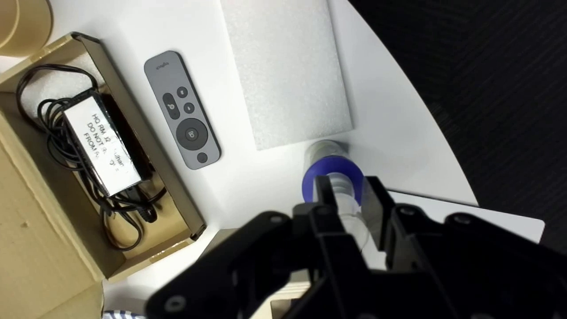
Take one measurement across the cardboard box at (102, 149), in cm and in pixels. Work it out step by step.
True size: about 29.8 cm
Opposite edges: (102, 47), (102, 300)
Size in pixels = 300 - 47 = 253 px
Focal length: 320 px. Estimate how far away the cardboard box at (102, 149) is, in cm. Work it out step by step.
Distance from the camera = focal length * true size / size in pixels = 320 * 29.8 / 253 = 37.7 cm
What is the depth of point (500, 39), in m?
1.076
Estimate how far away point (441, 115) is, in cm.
113.4
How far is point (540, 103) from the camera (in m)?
1.109
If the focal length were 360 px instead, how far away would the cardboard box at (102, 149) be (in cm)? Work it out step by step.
Distance from the camera = focal length * true size / size in pixels = 360 * 29.8 / 253 = 42.4 cm
